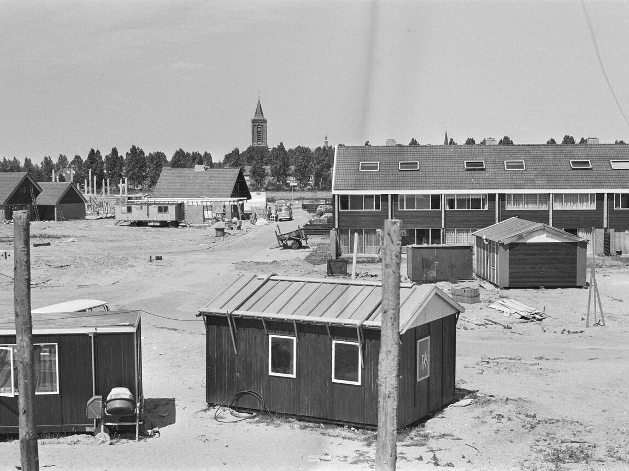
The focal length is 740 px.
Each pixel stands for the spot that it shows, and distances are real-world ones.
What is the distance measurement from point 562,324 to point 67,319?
715 inches

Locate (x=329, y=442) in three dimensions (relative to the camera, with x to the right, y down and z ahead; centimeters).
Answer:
(32, 435, 1551)

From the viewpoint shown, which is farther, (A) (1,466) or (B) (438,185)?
(B) (438,185)

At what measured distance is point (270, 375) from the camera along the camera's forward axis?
1722 cm

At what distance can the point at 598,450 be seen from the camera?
1459cm

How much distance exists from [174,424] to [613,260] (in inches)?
1349

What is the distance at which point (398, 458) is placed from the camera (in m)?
14.4

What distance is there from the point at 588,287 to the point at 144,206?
48.7m

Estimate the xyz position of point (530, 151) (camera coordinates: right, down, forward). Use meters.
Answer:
(14.48, -5.61, 49.79)

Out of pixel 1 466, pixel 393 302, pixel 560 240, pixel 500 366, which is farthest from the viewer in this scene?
pixel 560 240

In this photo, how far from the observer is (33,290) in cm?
3418

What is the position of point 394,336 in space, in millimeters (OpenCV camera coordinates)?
(1215, 1540, 11270)

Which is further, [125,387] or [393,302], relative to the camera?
[125,387]

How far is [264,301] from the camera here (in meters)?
17.7

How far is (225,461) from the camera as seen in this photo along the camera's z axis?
1433cm

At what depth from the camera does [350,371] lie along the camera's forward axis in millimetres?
16373

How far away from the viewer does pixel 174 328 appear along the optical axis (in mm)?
27003

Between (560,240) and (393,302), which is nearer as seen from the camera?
(393,302)

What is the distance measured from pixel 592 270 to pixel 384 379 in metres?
18.0

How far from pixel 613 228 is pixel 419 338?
34.3m

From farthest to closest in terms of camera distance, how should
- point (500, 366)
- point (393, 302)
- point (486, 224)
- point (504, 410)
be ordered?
point (486, 224)
point (500, 366)
point (504, 410)
point (393, 302)

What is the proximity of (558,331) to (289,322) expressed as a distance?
43.7ft

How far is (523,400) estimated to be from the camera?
1800cm
